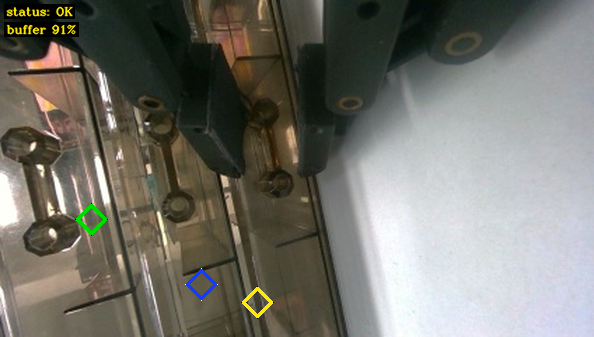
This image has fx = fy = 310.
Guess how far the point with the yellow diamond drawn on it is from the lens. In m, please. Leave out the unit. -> 0.111
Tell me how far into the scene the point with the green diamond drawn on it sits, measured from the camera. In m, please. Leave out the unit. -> 0.091
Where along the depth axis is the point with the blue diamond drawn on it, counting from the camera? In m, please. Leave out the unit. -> 0.104
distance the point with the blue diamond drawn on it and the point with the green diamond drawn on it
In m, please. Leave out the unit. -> 0.040
